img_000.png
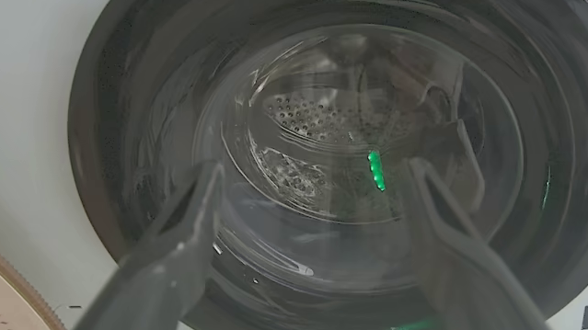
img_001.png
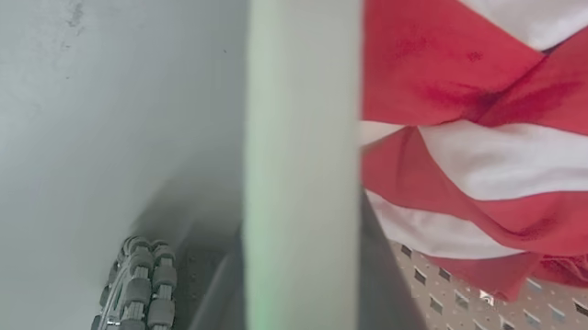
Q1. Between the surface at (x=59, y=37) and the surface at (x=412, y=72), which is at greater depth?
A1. Comparing the surface at (x=59, y=37) with the surface at (x=412, y=72), the object at greater depth is the surface at (x=59, y=37).

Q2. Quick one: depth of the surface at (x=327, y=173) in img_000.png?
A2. Along the camera's viewing axis, the surface at (x=327, y=173) in img_000.png is 0.50 metres out.

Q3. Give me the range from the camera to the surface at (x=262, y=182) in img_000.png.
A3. The image puts the surface at (x=262, y=182) in img_000.png at a depth of 0.50 metres.

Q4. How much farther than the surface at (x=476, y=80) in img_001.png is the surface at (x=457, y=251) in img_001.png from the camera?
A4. How much farther the surface at (x=457, y=251) in img_001.png is than the surface at (x=476, y=80) in img_001.png from the camera: 0.03 metres.

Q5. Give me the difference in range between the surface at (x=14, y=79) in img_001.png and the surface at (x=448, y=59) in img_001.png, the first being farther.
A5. From the camera, the surface at (x=14, y=79) in img_001.png is more distant than the surface at (x=448, y=59) in img_001.png by 0.23 metres.

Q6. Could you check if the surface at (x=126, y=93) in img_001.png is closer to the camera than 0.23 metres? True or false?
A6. False

